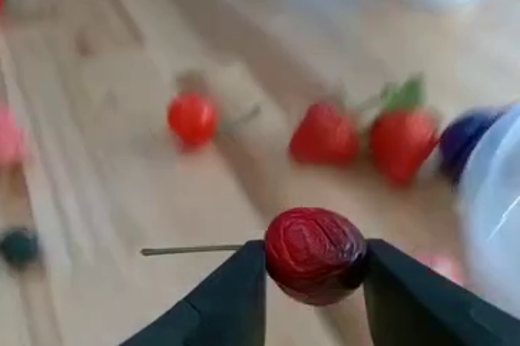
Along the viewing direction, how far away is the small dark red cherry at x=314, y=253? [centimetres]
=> 9.7 centimetres
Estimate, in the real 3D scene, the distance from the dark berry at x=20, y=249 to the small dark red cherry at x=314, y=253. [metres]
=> 0.134 metres
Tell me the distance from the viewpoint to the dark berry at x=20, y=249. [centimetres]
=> 17.8 centimetres
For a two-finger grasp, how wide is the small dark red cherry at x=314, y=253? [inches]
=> 0.8 inches
